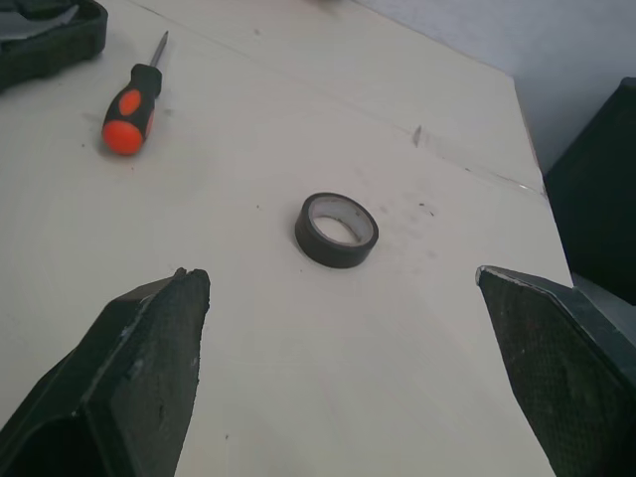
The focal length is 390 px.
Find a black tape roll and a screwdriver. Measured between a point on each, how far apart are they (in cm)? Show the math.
Black tape roll: pixel (330, 252), depth ≈ 21.9 cm
Screwdriver: pixel (126, 126), depth ≈ 22.4 cm
Difference across the image ≈ 13.8 cm
Depth difference = 22.4 - 21.9 = 0.5 cm
Straight-line distance = sqrt(difference across the image^2 + depth difference^2) = sqrt(13.8^2 + 0.5^2) = 13.8 cm
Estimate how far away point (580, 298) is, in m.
0.070
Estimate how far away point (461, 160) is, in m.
0.377
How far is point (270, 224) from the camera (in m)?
0.232
